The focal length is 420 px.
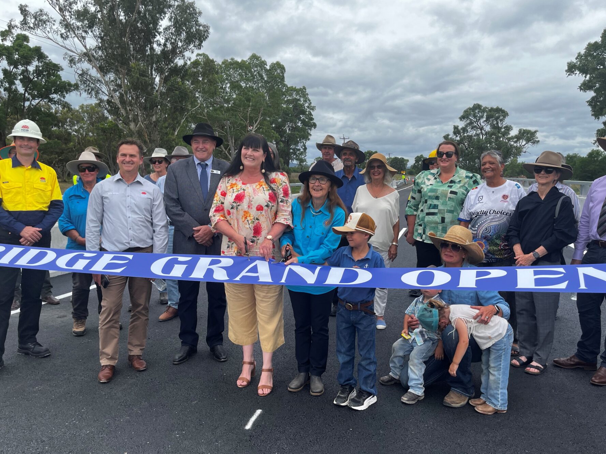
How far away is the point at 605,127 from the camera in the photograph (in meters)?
37.1

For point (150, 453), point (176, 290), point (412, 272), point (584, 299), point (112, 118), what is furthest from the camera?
point (112, 118)

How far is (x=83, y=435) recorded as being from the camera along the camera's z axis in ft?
9.49

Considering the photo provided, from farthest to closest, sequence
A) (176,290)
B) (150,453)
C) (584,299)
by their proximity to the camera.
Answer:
(176,290) > (584,299) > (150,453)

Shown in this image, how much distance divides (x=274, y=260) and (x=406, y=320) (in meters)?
1.16

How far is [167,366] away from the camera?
158 inches

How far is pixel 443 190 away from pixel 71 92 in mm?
41579

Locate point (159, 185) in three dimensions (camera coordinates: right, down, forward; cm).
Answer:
(-202, -58, 595)

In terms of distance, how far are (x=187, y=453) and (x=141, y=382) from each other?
1208mm

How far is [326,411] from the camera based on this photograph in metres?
3.21

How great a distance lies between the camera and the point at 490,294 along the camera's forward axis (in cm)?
320

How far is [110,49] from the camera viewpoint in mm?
32050

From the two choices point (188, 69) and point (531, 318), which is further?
point (188, 69)

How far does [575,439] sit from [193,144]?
3.99m

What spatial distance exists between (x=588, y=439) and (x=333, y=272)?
80.6 inches

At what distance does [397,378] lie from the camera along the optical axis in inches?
144

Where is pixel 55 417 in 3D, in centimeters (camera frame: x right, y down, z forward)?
(-182, 140, 311)

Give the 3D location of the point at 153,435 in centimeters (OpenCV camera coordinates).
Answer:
(-102, 142, 288)

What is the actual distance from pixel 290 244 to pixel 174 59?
35294mm

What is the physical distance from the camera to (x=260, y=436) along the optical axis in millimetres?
2865

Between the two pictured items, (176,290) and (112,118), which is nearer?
(176,290)

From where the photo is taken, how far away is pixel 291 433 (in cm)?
290

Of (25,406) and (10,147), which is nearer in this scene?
(25,406)
